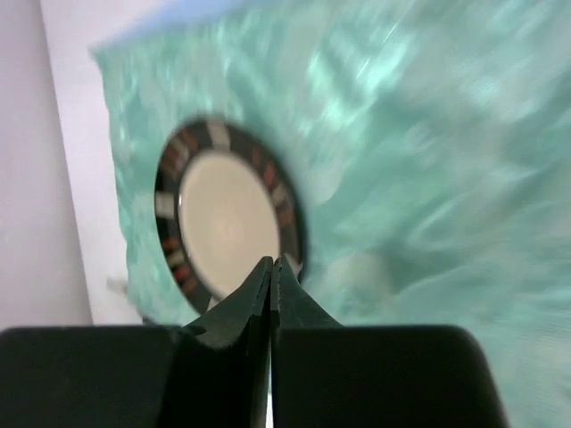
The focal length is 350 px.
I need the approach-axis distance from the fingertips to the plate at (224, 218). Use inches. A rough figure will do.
6 inches.

